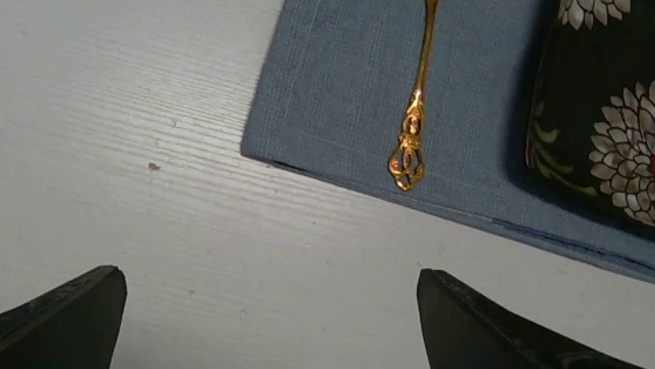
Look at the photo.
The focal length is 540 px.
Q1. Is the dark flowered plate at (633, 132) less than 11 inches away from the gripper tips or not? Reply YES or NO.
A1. NO

